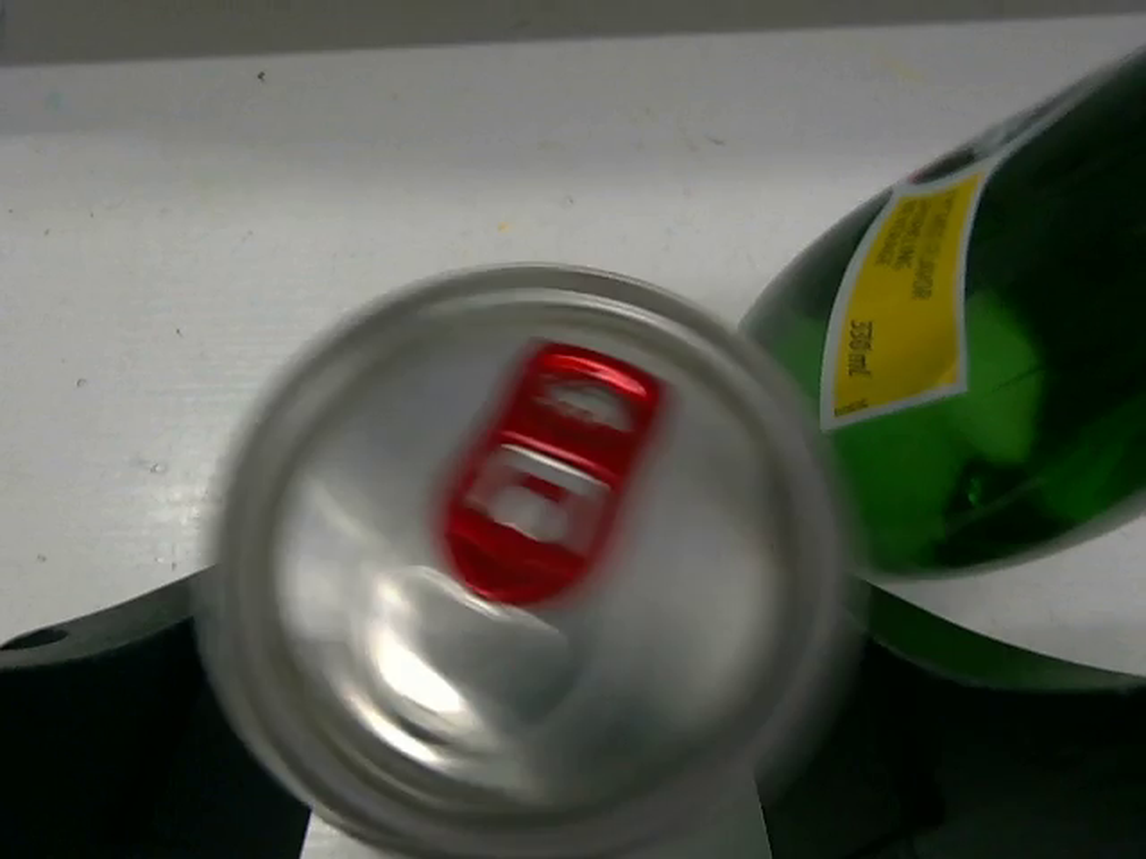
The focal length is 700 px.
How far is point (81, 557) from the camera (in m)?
0.182
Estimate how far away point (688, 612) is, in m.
0.093
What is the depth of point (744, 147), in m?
0.218
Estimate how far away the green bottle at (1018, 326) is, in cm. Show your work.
Physical span: about 4.9 cm
Opposite edges: (931, 166), (1120, 515)
Span in the image = sqrt((1120 - 931)^2 + (515 - 166)^2) = 397 px
Distance from the camera = focal length * physical span / span in the image = 700 * 4.9 / 397 = 8.6 cm
